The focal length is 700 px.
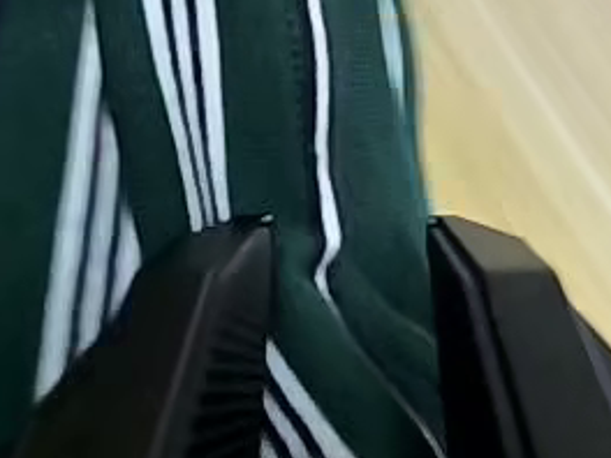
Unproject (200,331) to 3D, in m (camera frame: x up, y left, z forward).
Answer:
(-0.010, 0.011, 0.073)

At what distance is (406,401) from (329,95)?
0.164ft

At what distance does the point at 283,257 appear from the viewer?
103mm

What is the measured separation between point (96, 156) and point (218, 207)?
0.019 metres

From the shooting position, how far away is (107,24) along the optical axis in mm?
111

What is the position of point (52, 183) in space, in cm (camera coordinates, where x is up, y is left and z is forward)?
(0.6, 3.5, 10.0)

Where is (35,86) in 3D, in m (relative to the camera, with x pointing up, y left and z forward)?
(0.021, 0.039, 0.104)

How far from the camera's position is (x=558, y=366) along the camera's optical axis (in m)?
0.065

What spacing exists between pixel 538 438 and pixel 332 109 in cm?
6.8

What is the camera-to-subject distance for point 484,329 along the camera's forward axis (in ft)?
0.230

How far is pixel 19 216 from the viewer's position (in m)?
0.096

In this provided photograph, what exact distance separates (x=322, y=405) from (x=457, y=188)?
61 millimetres

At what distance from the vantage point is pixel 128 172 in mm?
106

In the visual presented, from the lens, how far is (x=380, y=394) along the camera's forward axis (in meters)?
0.093

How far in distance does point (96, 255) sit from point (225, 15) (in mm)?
43

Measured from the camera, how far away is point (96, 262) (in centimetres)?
9.9

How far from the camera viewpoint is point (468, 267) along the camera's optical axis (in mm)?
80

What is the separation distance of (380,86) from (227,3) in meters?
0.031
